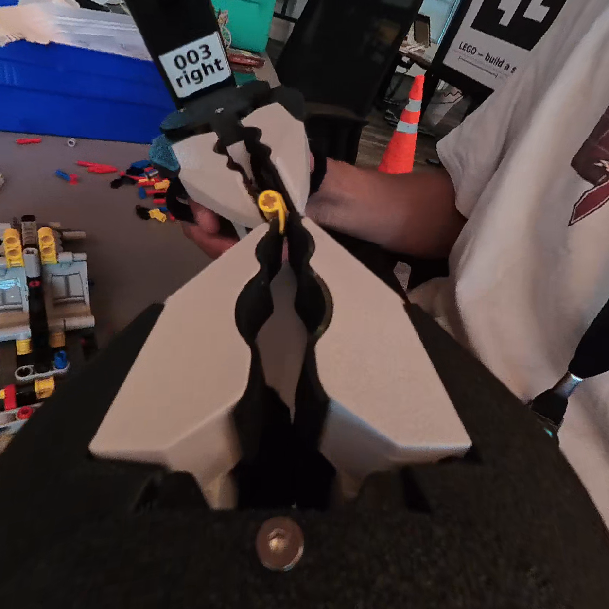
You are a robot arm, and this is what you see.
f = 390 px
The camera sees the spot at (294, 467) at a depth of 22.7 cm.
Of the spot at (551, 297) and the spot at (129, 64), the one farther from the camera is the spot at (129, 64).
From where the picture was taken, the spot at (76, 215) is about 33.3 cm away.
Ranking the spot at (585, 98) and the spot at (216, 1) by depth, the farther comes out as the spot at (216, 1).
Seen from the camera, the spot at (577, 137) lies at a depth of 27.2 cm.
